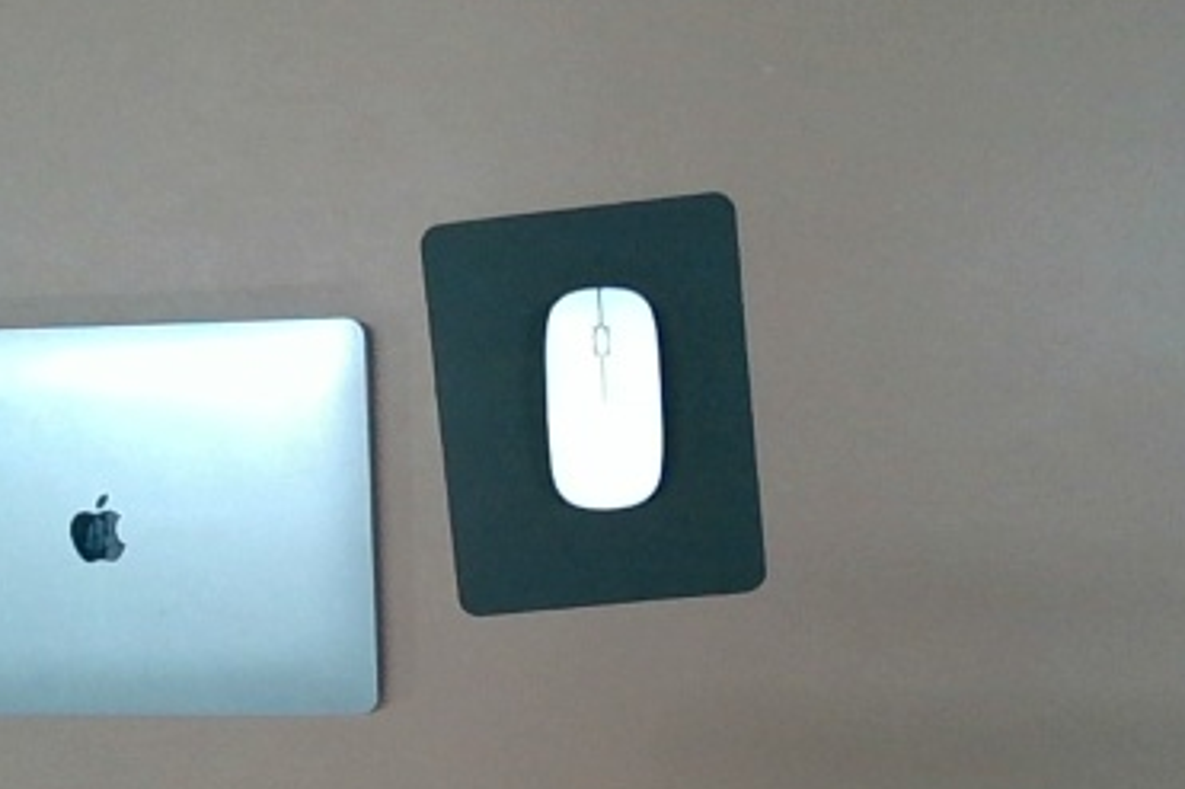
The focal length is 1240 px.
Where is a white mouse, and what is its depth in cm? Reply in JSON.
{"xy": [602, 327], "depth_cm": 63.2}
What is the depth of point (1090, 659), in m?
0.650
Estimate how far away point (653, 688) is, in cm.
66.7
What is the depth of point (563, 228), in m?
0.644
